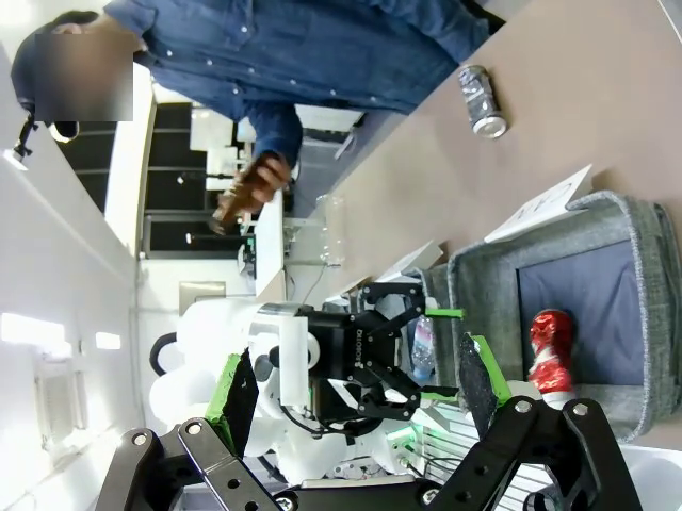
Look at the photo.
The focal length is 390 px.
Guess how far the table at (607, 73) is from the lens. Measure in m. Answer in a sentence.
The camera depth at the table at (607, 73) is 0.337 m.
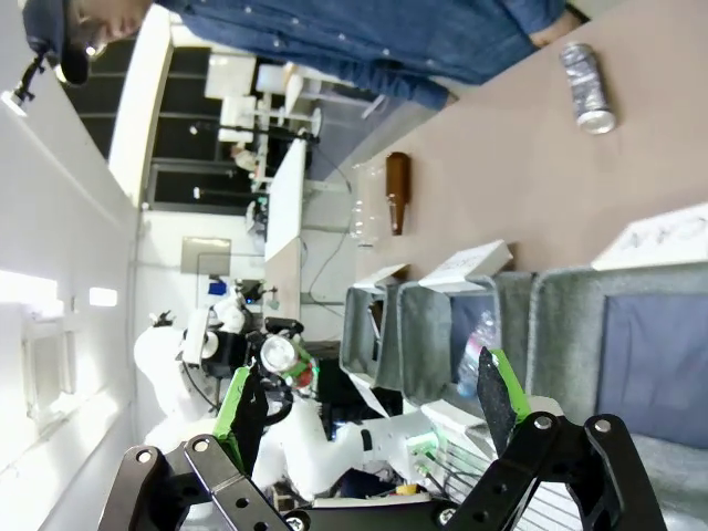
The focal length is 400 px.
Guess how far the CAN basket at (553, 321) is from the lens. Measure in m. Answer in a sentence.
The camera depth at the CAN basket at (553, 321) is 0.428 m.
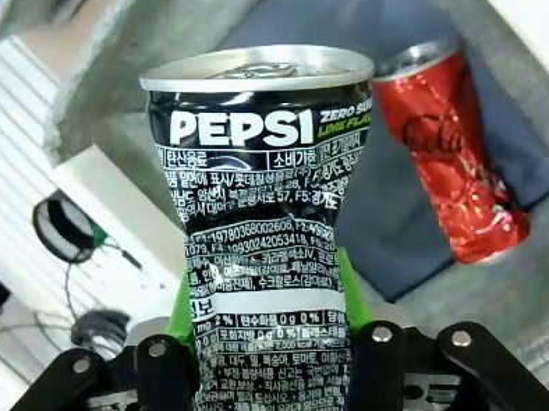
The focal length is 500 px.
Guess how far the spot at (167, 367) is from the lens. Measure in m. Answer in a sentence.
The camera depth at the spot at (167, 367) is 0.108 m.
